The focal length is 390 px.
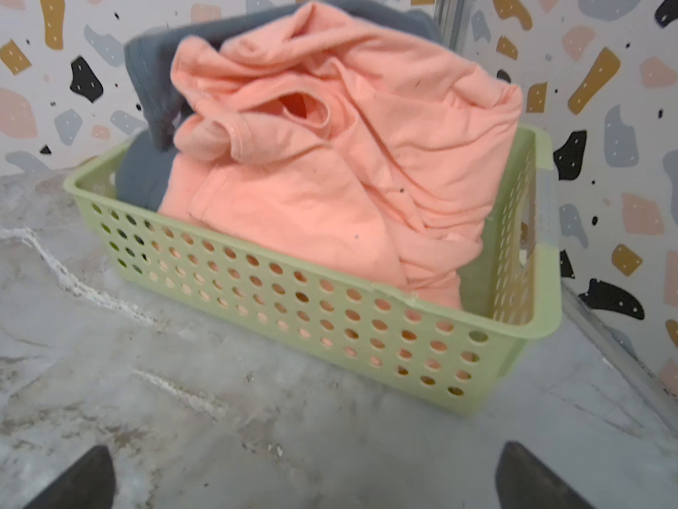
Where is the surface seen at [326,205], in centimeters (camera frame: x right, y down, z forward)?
(-0.8, -2.6, 22.2)

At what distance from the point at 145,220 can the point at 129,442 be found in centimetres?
11.7

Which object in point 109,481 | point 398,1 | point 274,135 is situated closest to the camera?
point 109,481

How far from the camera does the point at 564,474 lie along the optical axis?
0.687 ft

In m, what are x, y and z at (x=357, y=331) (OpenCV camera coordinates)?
(0.009, 0.039, 0.211)

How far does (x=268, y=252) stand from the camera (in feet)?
0.645

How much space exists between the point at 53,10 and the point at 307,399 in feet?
1.355

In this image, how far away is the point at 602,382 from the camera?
0.248 meters

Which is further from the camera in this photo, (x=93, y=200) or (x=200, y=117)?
(x=93, y=200)

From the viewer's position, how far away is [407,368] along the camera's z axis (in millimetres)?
214

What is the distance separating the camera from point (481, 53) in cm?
43.1

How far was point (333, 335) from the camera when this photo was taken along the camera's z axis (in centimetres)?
22.2

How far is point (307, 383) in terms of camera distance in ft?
0.774

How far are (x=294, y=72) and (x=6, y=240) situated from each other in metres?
0.298

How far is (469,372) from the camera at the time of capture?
0.197 m

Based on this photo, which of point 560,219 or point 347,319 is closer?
point 347,319

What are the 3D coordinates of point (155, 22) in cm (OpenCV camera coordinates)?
(-18.9, -22.4, 37.6)

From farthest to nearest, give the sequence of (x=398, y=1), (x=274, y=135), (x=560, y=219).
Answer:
(x=398, y=1), (x=560, y=219), (x=274, y=135)

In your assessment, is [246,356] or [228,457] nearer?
[228,457]

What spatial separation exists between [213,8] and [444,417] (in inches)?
16.04

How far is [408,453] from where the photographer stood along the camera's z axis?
21.1 cm

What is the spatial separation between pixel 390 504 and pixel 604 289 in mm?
259

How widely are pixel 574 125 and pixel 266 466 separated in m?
0.345
